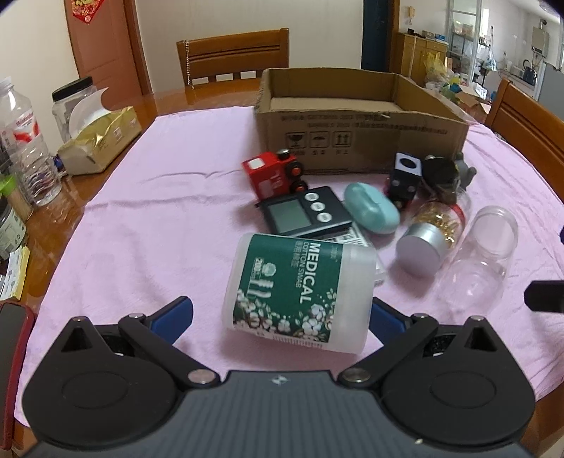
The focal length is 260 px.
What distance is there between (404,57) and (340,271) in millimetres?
3904

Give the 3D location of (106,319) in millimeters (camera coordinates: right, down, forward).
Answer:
(-137, 65, 170)

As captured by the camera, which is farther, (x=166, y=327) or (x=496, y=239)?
(x=496, y=239)

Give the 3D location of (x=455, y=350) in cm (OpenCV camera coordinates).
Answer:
(5.4, 3.5, 6.1)

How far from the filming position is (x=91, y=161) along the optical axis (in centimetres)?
30.5

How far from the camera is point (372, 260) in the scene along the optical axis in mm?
133

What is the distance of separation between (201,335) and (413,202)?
230mm

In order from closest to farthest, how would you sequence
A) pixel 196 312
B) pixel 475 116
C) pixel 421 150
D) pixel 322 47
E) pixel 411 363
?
1. pixel 411 363
2. pixel 196 312
3. pixel 421 150
4. pixel 322 47
5. pixel 475 116

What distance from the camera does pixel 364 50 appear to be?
2.967 m

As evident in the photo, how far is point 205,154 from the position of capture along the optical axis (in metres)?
0.321

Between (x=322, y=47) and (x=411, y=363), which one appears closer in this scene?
(x=411, y=363)

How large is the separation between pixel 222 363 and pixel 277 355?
36 mm

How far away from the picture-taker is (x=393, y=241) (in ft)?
0.698

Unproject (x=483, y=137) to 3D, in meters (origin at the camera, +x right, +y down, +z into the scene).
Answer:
(0.393, -0.191, 0.363)

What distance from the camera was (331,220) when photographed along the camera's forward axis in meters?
0.206

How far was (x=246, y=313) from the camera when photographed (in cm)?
13.6

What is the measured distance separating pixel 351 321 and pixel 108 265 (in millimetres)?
212

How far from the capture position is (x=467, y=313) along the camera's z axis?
16.0 cm

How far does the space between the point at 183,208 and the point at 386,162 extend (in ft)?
0.734

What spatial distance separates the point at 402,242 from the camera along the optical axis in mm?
178

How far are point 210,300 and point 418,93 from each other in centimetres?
41.3

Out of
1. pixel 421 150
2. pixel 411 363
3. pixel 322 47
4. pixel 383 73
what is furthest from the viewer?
pixel 322 47

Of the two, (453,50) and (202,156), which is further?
(453,50)
